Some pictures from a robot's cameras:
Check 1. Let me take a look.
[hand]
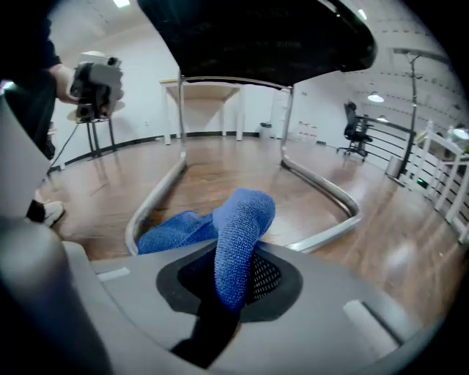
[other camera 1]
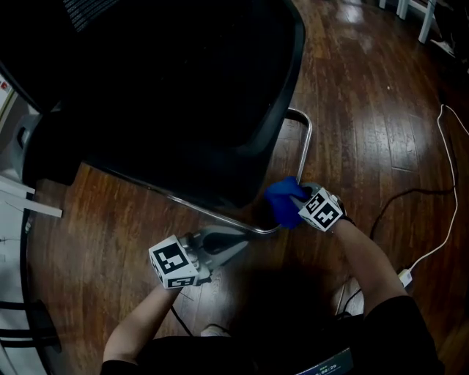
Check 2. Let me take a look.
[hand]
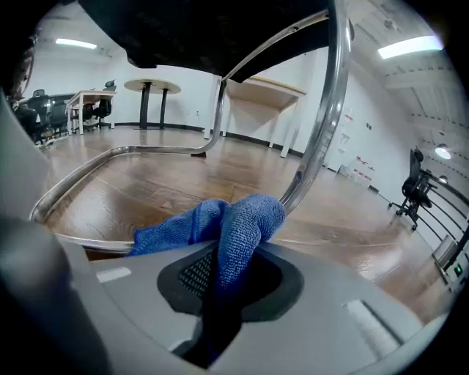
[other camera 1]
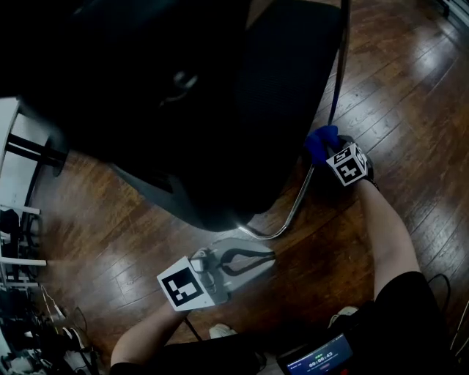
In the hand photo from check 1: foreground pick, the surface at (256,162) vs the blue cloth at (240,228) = blue cloth at (240,228)
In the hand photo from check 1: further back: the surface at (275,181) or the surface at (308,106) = surface at (308,106)
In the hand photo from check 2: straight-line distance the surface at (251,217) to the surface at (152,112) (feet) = 10.0
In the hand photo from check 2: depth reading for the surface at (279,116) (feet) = 5.7
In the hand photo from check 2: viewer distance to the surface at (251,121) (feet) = 6.1
